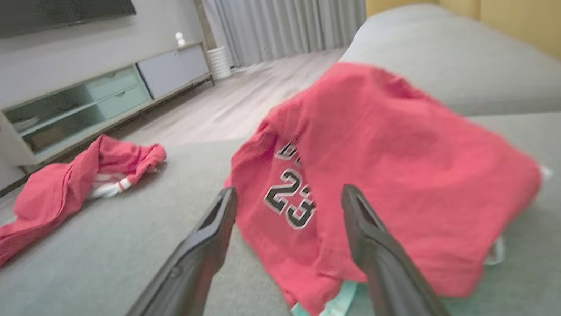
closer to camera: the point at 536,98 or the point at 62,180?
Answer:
The point at 62,180 is nearer the lens.
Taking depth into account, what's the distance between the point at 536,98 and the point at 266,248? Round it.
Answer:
Somewhere around 53 cm.
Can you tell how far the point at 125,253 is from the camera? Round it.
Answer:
It's roughly 25 cm from the lens.
